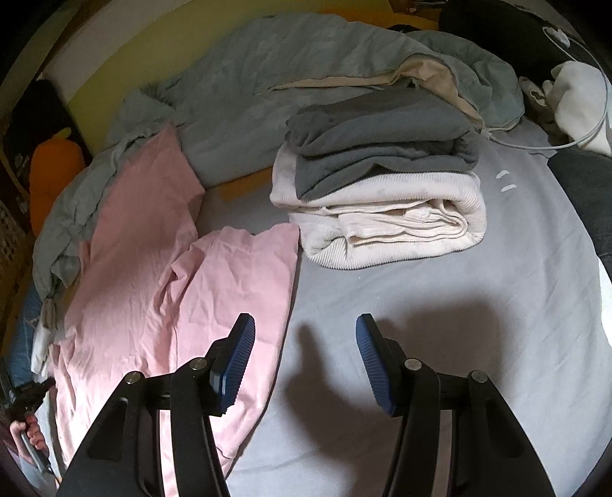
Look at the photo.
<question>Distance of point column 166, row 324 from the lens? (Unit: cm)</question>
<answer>19.4 cm, roughly.</answer>
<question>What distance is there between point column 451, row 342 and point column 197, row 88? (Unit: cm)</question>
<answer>My estimate is 73.9 cm.</answer>
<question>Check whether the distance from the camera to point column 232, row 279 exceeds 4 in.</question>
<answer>Yep.</answer>
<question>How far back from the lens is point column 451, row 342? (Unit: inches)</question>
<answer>It's 4.8 in away.</answer>
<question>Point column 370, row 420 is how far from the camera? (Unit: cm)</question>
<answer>The camera is 11.1 cm from point column 370, row 420.</answer>
